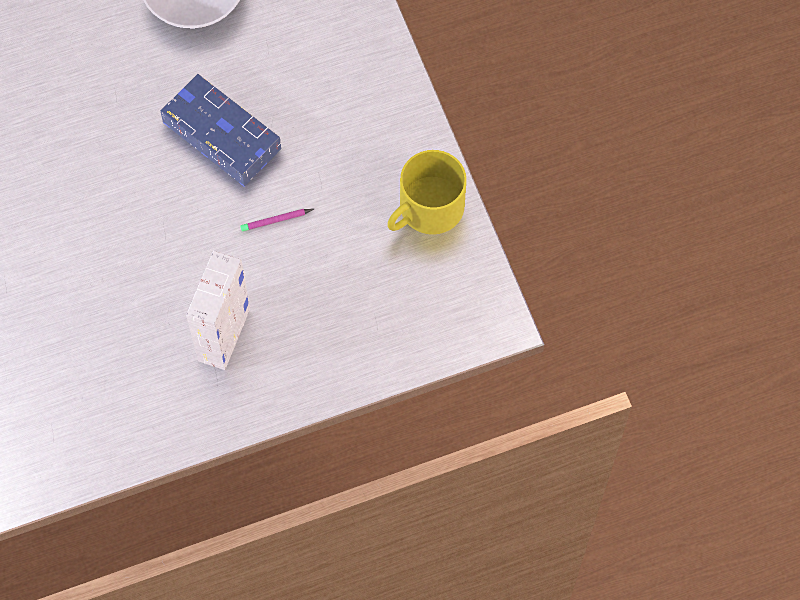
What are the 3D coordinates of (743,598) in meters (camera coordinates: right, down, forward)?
(0.581, 0.504, 3.344)

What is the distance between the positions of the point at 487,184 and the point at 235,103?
0.95 m

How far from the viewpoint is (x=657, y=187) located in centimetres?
364.3

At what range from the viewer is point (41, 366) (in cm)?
267.0

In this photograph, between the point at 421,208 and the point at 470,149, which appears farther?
the point at 470,149

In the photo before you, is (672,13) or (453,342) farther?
(672,13)

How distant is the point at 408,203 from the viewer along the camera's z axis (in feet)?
8.81

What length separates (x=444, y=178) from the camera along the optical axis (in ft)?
9.10

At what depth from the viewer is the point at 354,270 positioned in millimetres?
2725

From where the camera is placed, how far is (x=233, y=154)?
2.75 m

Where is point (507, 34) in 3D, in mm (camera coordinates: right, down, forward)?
(205, -506, 3769)

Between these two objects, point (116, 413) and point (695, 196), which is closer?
point (116, 413)

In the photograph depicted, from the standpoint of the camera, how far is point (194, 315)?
2.52 meters

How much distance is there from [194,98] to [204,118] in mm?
35

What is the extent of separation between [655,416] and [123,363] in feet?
3.78

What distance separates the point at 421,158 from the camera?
271.8 cm

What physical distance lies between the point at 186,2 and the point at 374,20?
27.6cm
